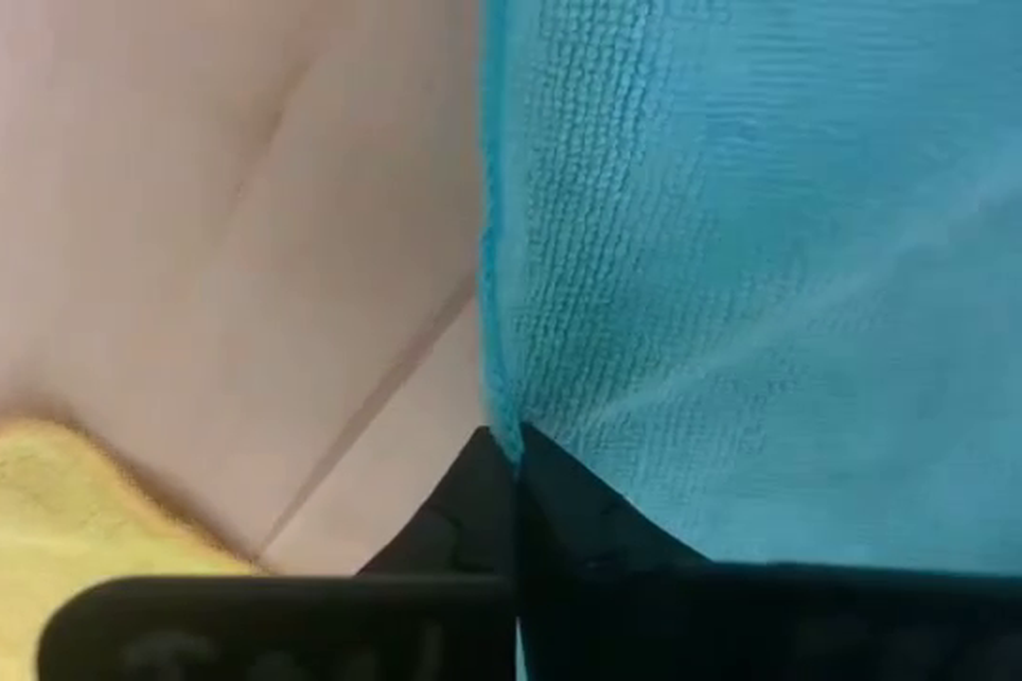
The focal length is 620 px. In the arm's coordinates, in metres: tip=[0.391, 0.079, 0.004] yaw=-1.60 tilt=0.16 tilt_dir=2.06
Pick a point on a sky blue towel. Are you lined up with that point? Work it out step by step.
Sky blue towel: pixel (759, 280)
Going straight down, the gripper lands at: (498, 414)
Error right in the image: about 0.042 m
Error up in the image: about 0.029 m
Image right, in the arm's axes = (cos(yaw), sin(yaw)) = (cos(-1.60), sin(-1.60)) = (-0.029, -1.000)
Image up, in the arm's axes = (-sin(yaw), cos(yaw)) = (1.000, -0.029)
Move = error right * image right + error up * image up = 0.042 * (-0.029, -1.000) + 0.029 * (1.000, -0.029) = (0.028, -0.043) m
New position = tip + move = (0.391, 0.079) + (0.028, -0.043) = (0.419, 0.036) m
Length of the move = sqrt(0.028^2 + (-0.043)^2) = 0.051 m
Lined up (within 0.02 m)? 0.051 >= 0.02, so no
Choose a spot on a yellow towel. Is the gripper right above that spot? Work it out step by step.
Yellow towel: pixel (23, 521)
Going straight down, the gripper lands at: (498, 414)
Error right in the image: about -0.111 m
Error up in the image: about -0.038 m
Image right, in the arm's axes = (cos(yaw), sin(yaw)) = (cos(-1.60), sin(-1.60)) = (-0.029, -1.000)
Image up, in the arm's axes = (-sin(yaw), cos(yaw)) = (1.000, -0.029)
Move = error right * image right + error up * image up = -0.111 * (-0.029, -1.000) + (-0.038) * (1.000, -0.029) = (-0.035, 0.112) m
New position = tip + move = (0.391, 0.079) + (-0.035, 0.112) = (0.356, 0.191) m
Length of the move = sqrt((-0.035)^2 + 0.112^2) = 0.117 m
Lined up (within 0.02 m)? 0.117 >= 0.02, so no
